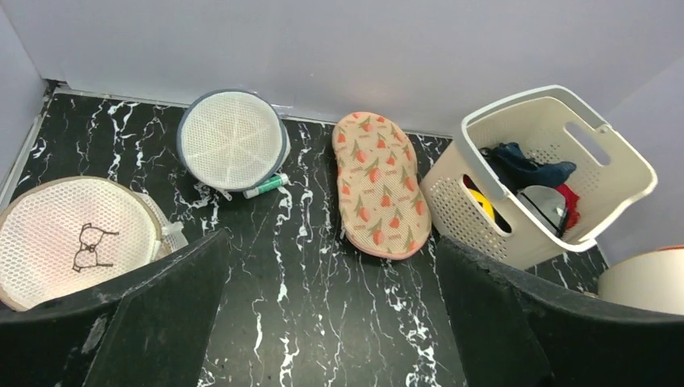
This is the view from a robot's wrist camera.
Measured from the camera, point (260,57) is 62.3 centimetres away.
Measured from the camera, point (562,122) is 73.2 centimetres away.
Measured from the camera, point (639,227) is 75.7 centimetres away.
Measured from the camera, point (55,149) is 54.3 centimetres away.
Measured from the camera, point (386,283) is 58.6 centimetres away.
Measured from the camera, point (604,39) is 66.2 centimetres away.
